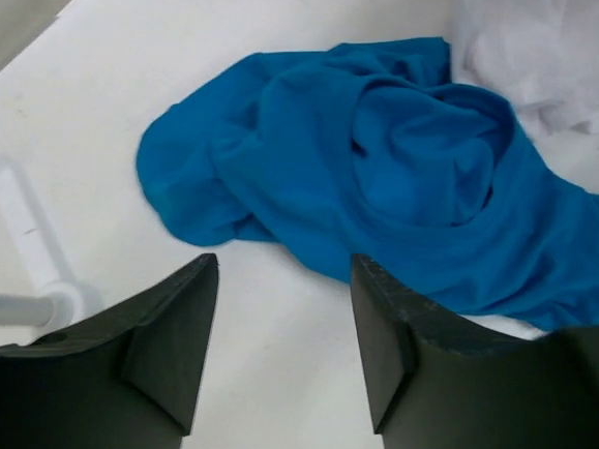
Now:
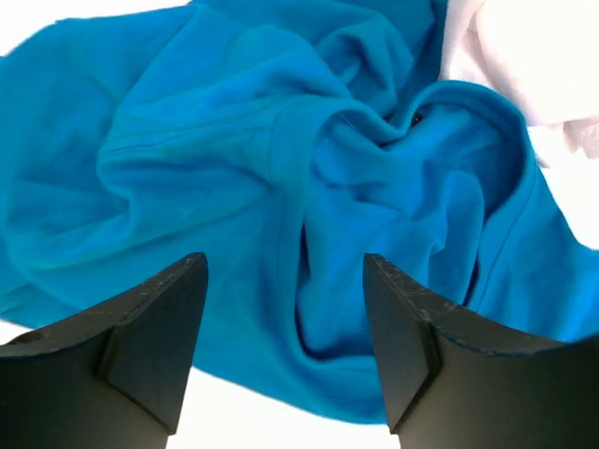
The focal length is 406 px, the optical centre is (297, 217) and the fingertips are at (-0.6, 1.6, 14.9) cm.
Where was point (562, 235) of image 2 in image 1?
[553, 184]
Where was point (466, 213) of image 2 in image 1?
[480, 159]
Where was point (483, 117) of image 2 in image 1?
[485, 111]
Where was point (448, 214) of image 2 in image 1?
[467, 158]
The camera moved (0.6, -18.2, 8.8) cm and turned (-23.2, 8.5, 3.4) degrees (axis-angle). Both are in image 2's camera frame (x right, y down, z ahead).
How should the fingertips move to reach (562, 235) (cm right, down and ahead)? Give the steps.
Same point in image 1: (553, 184)
Lens distortion: small
Corrected for the turn = (553, 184) rotated by (23.2, -8.5, -3.4) degrees = (494, -2)
Shift in y = -2 - 235 = -237 px
Pixels from centre = -2 - 217 = -219 px
Depth = (focal length * move down - pixels from centre * move ahead) / shift = (406 * (-18.2) - (-219) * 8.8) / (-237) = (-7389.2 - (-1927.2)) / (-237) = -5462 / (-237) = 23.0 cm
Right of the camera: about 15.2 cm
Down from the camera: about 1.0 cm
Offset = (right, down, depth) - fingertips = (15.2, 1.0, 23.0) - (-0.6, 1.6, 14.9) = (15.8, -0.6, 8.1) cm
Between the fingers? no
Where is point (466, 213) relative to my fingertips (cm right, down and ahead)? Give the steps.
Same point in image 1: (480, 159)
Lens distortion: small
Corrected for the turn = (480, 159) rotated by (23.2, -8.5, -3.4) degrees = (424, -32)
Shift in y = -32 - 213 = -245 px
Pixels from centre = -32 - 217 = -249 px
Depth = (focal length * move down - pixels from centre * move ahead) / shift = (406 * (-18.2) - (-249) * 8.8) / (-245) = (-7389.2 - (-2191.2)) / (-245) = -5198 / (-245) = 21.2 cm
Right of the camera = (x - centre x) * depth / focal length = (466 - 297) * 21.2 / 406 = 8.8 cm
Down from the camera = (y - centre y) * depth / focal length = (213 - 217) * 21.2 / 406 = -0.2 cm
Offset = (right, down, depth) - fingertips = (8.8, -0.2, 21.2) - (-0.6, 1.6, 14.9) = (9.4, -1.8, 6.3) cm
Between the fingers? no
